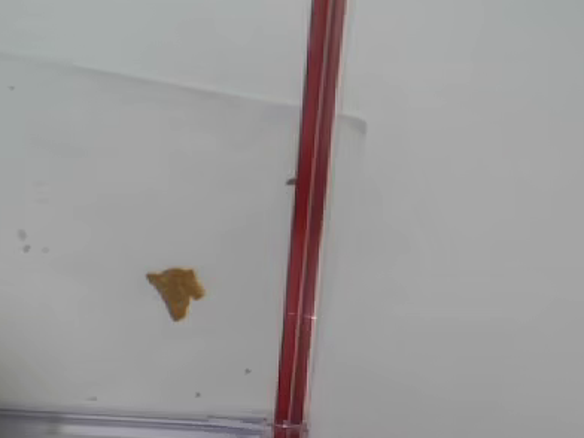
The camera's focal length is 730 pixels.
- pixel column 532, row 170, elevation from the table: 0.000 meters
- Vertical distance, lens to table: 0.239 meters
